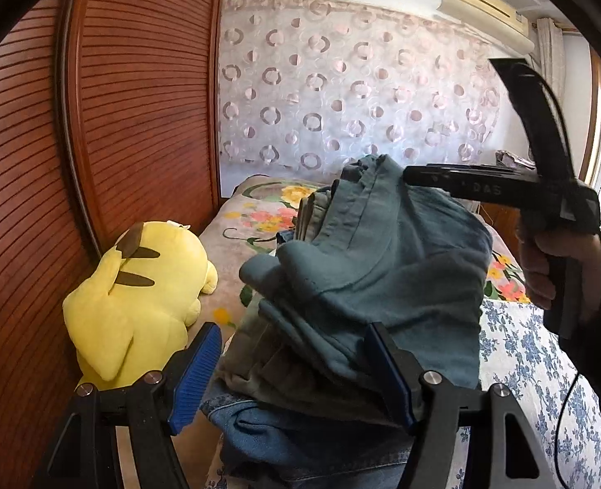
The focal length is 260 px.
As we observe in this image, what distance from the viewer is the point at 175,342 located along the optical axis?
0.401 m

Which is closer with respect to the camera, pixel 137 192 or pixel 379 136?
pixel 137 192

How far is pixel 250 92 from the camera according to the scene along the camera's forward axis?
1680 millimetres

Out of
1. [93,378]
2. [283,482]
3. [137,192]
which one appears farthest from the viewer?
[137,192]

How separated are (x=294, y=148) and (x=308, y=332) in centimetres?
196.4

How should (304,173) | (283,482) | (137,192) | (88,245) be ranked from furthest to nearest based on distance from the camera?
(304,173), (137,192), (88,245), (283,482)

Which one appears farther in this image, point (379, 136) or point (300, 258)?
point (379, 136)

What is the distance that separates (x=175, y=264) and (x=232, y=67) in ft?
5.900

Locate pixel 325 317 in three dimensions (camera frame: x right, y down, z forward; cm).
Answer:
(1.2, 3.5, 11.7)

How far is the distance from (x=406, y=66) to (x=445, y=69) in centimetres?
33.6

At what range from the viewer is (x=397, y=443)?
0.405 feet

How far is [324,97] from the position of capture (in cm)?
167.0

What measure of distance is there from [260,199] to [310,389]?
106.2 cm

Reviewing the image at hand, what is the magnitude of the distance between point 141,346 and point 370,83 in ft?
6.540

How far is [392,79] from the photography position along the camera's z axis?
152.2 centimetres

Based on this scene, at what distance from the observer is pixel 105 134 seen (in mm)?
407

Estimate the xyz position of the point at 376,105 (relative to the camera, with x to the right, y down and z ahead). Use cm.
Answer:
(57.0, -104.7, 166.0)

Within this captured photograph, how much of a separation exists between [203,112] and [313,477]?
43.04 inches

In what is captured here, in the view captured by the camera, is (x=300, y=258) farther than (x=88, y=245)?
No

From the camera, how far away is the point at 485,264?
6.32 inches

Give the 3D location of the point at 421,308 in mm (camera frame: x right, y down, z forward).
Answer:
(69, 35, 130)

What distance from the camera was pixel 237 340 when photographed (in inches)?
6.14

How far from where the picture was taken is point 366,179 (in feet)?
0.710
